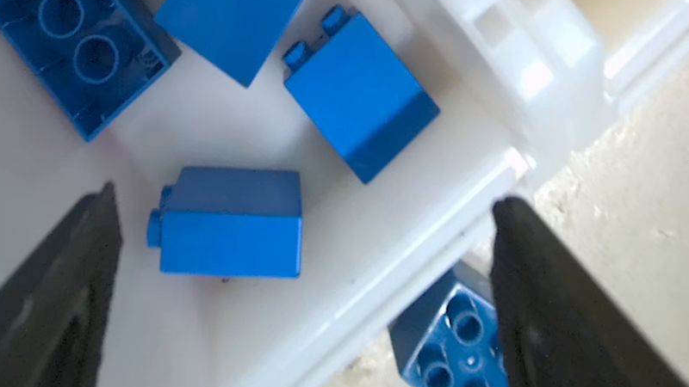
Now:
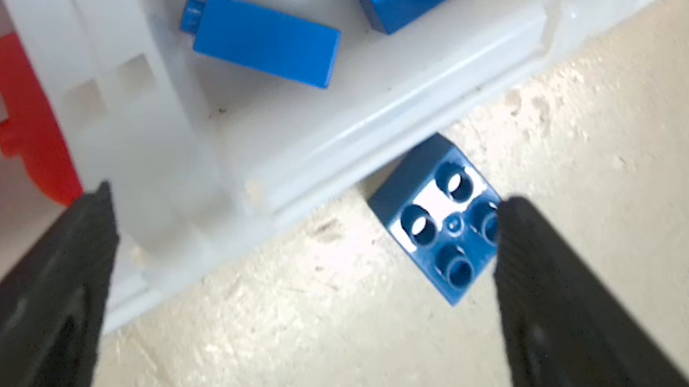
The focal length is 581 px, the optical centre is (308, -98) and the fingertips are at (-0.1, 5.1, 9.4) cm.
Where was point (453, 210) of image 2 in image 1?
[467, 348]
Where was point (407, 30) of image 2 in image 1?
[382, 178]
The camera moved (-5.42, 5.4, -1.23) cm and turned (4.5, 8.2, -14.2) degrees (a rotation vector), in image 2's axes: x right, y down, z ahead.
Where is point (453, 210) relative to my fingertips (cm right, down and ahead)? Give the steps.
Match in image 1: (467, 348)
Lens distortion: small
Without the rotation = (467, 348) rotated by (-4.5, -8.2, 14.2) degrees = (264, 434)
Parallax in y = 434 - 210 = 224 px
Pixels from centre = 434 - (-98) = 532 px
Depth = (focal length × move down - pixels from centre × move ahead) / parallax = (581 × 5.4 - 532 × (-1.23)) / 224 = (3137.4 - (-654.36)) / 224 = 3791.76 / 224 = 16.9 cm
Right of the camera ≈ 4.2 cm
Down from the camera ≈ 8.4 cm
Offset = (right, down, depth) - fingertips = (4.2, 8.4, 16.9) - (-0.1, 5.1, 9.4) = (4.3, 3.3, 7.5) cm
Between the fingers? no
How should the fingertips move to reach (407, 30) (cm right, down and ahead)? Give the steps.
Match in image 1: (382, 178)
Lens distortion: small
Without the rotation = (382, 178) rotated by (-4.5, -8.2, 14.2) degrees = (222, 236)
Parallax in y = 236 - 30 = 206 px
Pixels from centre = 236 - (-98) = 334 px
Depth = (focal length × move down - pixels from centre × move ahead) / parallax = (581 × 5.4 - 334 × (-1.23)) / 206 = (3137.4 - (-410.82)) / 206 = 3548.22 / 206 = 17.2 cm
Right of the camera ≈ 2.9 cm
Down from the camera ≈ 3.6 cm
Offset = (right, down, depth) - fingertips = (2.9, 3.6, 17.2) - (-0.1, 5.1, 9.4) = (3.0, -1.5, 7.8) cm
Between the fingers? no
